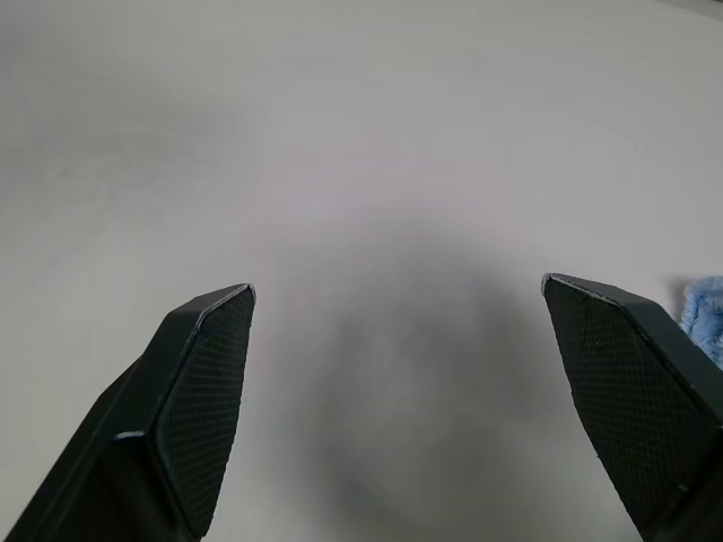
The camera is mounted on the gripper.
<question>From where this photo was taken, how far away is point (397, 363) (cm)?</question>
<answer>14.1 cm</answer>
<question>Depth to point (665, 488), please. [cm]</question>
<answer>6.2 cm</answer>
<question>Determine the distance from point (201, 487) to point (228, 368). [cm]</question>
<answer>2.1 cm</answer>
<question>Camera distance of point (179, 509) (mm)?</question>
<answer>62 mm</answer>
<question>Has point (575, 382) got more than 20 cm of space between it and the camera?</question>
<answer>No</answer>
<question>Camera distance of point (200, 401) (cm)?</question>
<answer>6.9 cm</answer>
